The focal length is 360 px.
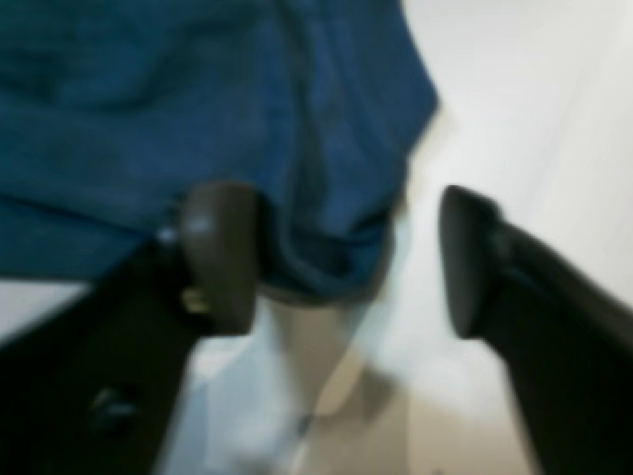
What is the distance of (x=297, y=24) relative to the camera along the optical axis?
10.0cm

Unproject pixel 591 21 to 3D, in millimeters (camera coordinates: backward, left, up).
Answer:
(-122, -100, 79)

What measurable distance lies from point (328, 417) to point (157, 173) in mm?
102

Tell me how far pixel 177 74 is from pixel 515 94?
11.1 cm

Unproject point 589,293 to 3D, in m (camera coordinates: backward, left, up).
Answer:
(-0.059, -0.048, -0.010)

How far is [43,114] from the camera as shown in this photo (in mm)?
97

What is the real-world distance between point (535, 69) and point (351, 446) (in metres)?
0.15

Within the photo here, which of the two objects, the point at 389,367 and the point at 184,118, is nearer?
the point at 184,118

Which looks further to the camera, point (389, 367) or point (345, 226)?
point (389, 367)

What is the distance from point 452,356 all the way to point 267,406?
0.236 feet

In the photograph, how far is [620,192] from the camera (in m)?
0.13

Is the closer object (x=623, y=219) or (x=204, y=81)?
(x=204, y=81)

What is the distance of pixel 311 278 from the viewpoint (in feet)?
0.34

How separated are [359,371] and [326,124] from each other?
88 mm

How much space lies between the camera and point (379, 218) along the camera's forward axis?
0.352 feet

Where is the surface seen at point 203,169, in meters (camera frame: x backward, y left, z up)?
(-0.105, 0.031, 0.019)

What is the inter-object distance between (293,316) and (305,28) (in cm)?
8.9

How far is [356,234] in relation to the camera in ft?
0.35

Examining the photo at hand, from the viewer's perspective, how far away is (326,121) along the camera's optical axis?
0.341 feet

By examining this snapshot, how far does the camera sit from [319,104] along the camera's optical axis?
10.3 centimetres

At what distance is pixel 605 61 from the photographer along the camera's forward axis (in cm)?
12.4
